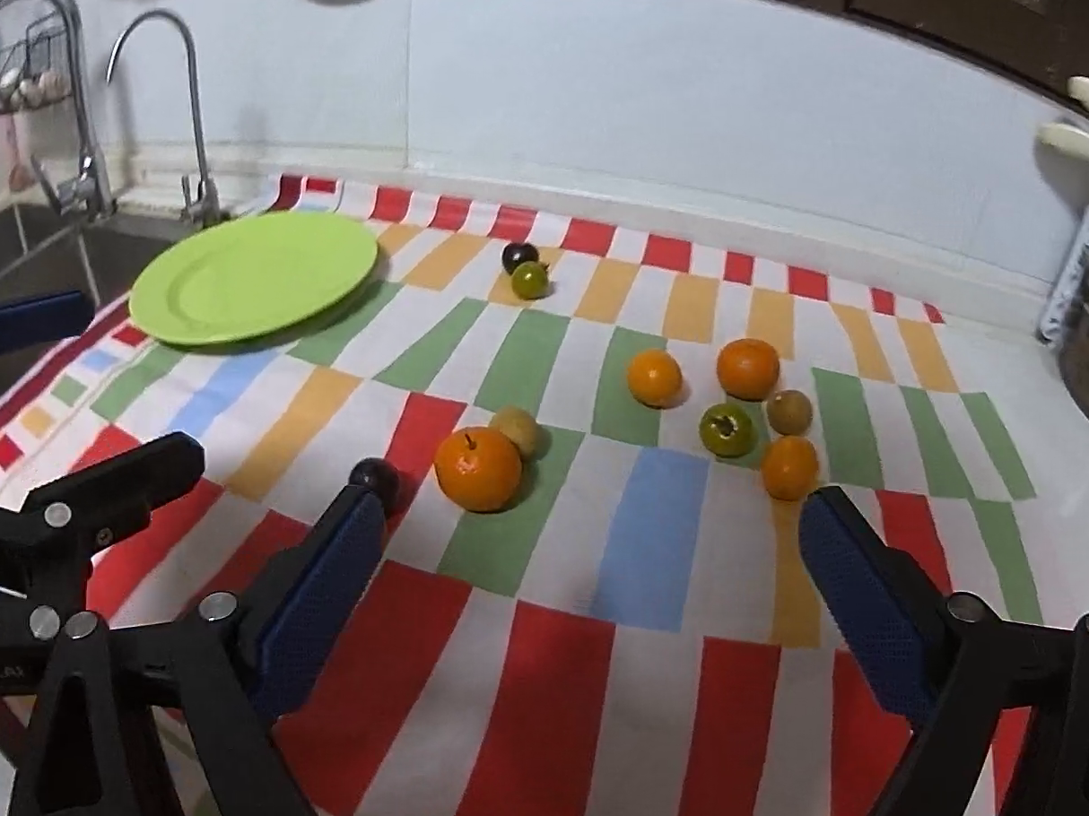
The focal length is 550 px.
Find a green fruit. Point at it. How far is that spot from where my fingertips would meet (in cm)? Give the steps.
Where the fingertips would meet: pixel (596, 484), depth ≈ 12.9 cm
Green fruit: pixel (725, 429), depth ≈ 29.3 cm
Ahead = object depth − fingertip depth = 29.3 − 12.9 = 16.4 cm
Right of the fingertips ≈ 7.2 cm
Down from the fingertips ≈ 1.6 cm
Straight-line distance = √(ahead² + right² + down²) = √(16.4² + 7.2² + 1.6²) = 18.0 cm
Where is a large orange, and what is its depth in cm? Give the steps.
Position in the image: (475, 465)
Edge pixels: (434, 469), (521, 469)
Size in the image = 521 − 434 = 87 px
Real size ≈ 4.1 cm
Distance = focal length × real size ÷ size in the image = 550 × 4.1 ÷ 87 = 25.9 cm
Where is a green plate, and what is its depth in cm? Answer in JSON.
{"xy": [257, 275], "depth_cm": 40.4}
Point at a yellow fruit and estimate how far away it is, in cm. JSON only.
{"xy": [789, 461], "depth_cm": 26.7}
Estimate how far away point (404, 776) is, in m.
0.140
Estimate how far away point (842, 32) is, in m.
0.396
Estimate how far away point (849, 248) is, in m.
0.484
